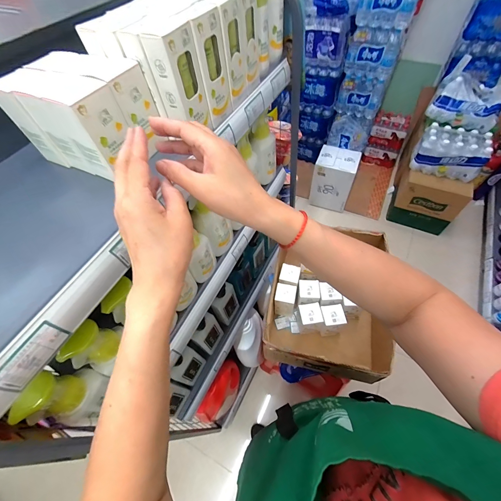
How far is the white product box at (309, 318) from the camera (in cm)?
67.8
